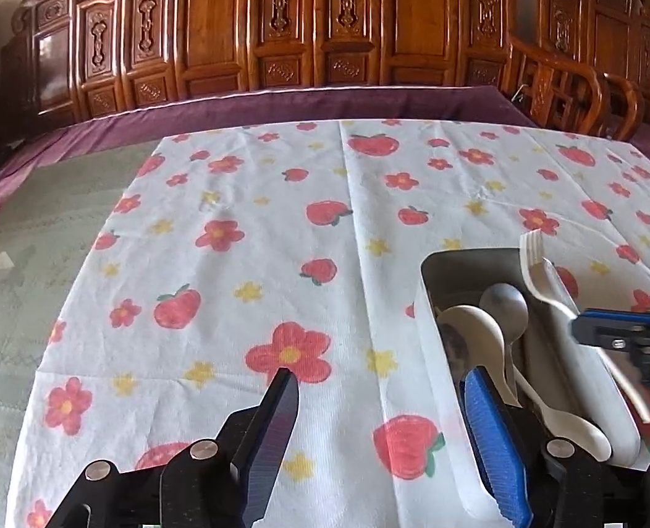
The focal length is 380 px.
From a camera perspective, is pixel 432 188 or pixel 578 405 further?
pixel 432 188

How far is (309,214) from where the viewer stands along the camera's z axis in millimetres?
439

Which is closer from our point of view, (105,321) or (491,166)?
(105,321)

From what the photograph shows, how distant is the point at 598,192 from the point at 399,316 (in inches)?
16.58

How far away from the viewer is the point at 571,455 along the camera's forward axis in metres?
0.061

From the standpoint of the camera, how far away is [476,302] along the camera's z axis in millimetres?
324

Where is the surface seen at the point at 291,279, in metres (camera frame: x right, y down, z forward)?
(-0.032, 0.015, 0.364)

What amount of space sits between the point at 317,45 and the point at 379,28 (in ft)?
0.687

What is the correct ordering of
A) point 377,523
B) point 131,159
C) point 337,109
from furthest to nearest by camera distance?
1. point 337,109
2. point 131,159
3. point 377,523

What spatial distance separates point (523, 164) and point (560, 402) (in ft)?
1.349

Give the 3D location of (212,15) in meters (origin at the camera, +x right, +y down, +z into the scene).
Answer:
(-0.416, -0.838, 1.054)

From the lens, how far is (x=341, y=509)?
208 mm

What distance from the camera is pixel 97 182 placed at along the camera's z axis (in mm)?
554

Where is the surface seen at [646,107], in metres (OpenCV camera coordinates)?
(1.346, -0.715, 1.095)

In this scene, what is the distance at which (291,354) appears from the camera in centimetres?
30.1

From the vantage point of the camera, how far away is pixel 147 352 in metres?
0.307

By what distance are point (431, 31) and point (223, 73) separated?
0.715m

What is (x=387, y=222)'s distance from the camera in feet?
1.381

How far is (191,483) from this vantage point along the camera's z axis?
69mm

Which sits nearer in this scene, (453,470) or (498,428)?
(498,428)

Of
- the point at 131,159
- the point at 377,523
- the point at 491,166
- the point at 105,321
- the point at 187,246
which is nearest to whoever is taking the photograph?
the point at 377,523

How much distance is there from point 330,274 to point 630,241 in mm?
402

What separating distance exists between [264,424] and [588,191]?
58.7cm
